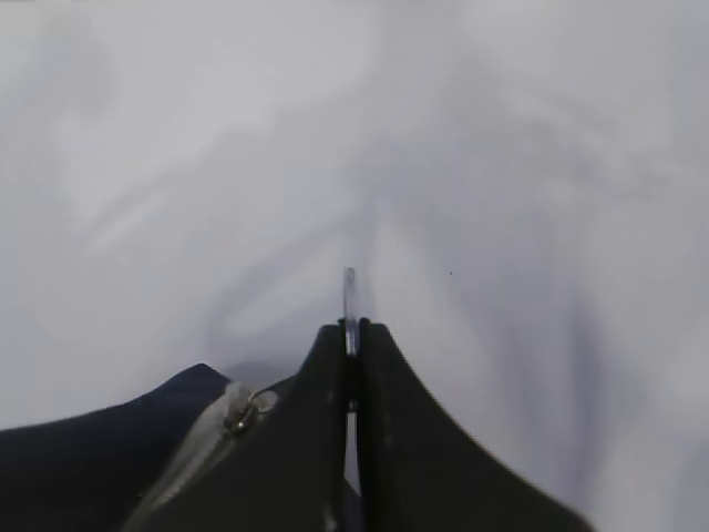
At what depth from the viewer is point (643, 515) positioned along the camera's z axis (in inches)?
9.19

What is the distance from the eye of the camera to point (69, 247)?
311 mm

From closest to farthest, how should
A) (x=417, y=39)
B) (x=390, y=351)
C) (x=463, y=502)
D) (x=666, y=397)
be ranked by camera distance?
1. (x=463, y=502)
2. (x=390, y=351)
3. (x=666, y=397)
4. (x=417, y=39)

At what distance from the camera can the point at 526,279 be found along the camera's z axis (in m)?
0.272

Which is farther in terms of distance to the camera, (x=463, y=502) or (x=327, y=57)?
(x=327, y=57)

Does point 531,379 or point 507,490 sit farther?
point 531,379

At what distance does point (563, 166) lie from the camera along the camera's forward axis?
0.287 m

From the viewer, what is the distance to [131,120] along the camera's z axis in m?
0.332

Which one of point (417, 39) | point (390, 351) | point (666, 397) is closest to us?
point (390, 351)

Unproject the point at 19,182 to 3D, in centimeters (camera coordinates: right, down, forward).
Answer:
(-20.2, -3.8, 32.8)

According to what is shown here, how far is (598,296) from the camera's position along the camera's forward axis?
10.42 inches

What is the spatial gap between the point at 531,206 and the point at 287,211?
13.0 cm

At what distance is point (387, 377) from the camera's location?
9.2cm

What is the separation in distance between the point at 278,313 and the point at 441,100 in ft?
0.490

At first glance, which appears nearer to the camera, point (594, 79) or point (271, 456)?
point (271, 456)

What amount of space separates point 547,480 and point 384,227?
14.1 cm

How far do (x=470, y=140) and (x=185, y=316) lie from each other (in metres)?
0.180

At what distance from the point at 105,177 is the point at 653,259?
0.301 m

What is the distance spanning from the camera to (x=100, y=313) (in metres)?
0.295

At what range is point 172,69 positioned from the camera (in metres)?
0.340

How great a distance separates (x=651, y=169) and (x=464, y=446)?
0.256 meters

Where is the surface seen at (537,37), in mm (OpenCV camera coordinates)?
(103, -119, 313)

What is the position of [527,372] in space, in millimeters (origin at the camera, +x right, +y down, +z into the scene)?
(81, 60, 258)
